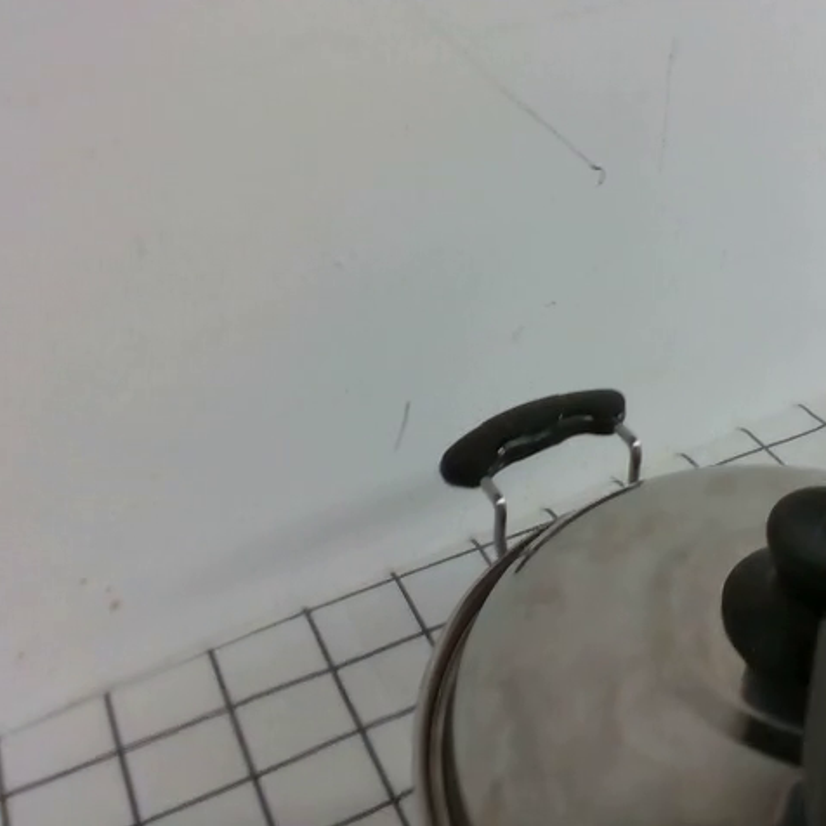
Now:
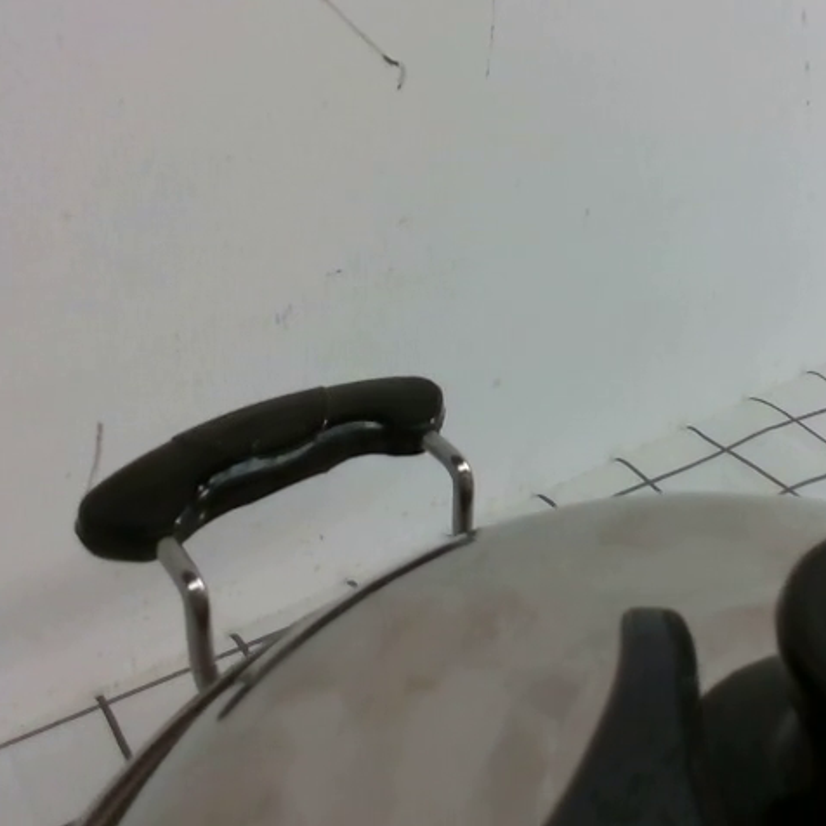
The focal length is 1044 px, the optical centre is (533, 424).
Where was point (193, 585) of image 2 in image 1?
[500, 501]
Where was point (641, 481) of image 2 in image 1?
[758, 446]
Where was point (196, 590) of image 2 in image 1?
[502, 504]
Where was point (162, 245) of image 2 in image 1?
[450, 294]
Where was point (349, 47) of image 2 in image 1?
[568, 168]
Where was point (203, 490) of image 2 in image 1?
[502, 451]
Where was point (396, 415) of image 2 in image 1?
[599, 412]
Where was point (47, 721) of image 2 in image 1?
[363, 586]
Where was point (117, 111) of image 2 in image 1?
[433, 219]
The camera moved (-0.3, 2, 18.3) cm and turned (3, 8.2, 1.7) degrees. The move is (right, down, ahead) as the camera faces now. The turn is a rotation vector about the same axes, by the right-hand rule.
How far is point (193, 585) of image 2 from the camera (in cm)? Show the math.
Match in image 1: (500, 501)
Lens distortion: small
Without the rotation = (500, 501) rotated by (-3, -8.2, -1.7) degrees = (351, 561)
Shift in x = 351 - 193 = 158 px
Pixels from centre = 351 - 533 = -182 px
Depth = (focal length · move right - pixels from centre · move ahead) / shift = (1044 · (-0.3) - (-182) · 18.3) / 158 = (-313.2 - (-3330.6)) / 158 = 3017.4 / 158 = 19.1 cm
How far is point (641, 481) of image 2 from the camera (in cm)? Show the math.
Match in image 1: (758, 446)
Lens distortion: small
Without the rotation = (758, 446) rotated by (-3, -8.2, -1.7) degrees = (607, 496)
Shift in x = 607 - 641 = -34 px
Pixels from centre = 607 - 533 = 74 px
Depth = (focal length · move right - pixels from centre · move ahead) / shift = (1044 · (-0.3) - 74 · 18.3) / (-34) = (-313.2 - 1354.2) / (-34) = -1667.4 / (-34) = 49.0 cm
